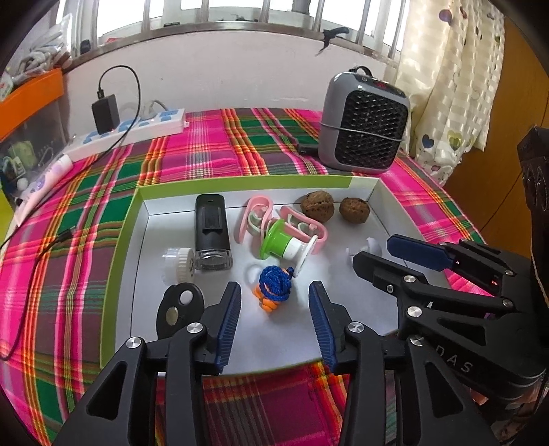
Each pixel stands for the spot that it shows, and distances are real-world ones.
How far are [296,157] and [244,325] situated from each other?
0.711 ft

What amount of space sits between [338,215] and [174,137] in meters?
0.276

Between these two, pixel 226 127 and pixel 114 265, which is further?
pixel 226 127

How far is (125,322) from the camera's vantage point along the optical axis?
104mm

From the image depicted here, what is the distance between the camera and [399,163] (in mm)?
330

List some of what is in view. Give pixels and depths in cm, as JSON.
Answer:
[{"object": "pink clips", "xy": [256, 216], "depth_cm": 16.9}, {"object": "white box", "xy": [364, 187], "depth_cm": 20.8}]

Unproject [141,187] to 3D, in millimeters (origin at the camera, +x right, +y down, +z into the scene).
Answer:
(-113, -39, 152)

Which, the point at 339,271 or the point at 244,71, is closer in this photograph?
the point at 339,271

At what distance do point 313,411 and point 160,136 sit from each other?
0.396m

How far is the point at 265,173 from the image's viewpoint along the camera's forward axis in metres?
0.239

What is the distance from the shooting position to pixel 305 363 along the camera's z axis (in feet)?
0.375

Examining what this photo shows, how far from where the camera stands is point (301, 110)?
0.438 m

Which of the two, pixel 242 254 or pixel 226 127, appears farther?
pixel 226 127

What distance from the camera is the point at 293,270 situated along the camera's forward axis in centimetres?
13.9

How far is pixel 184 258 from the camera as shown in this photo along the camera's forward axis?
12.3 centimetres

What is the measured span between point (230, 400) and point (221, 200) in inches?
5.93

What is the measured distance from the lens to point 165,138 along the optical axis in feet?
0.938

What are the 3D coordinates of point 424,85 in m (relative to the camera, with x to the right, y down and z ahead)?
(0.465, -0.459, 0.405)
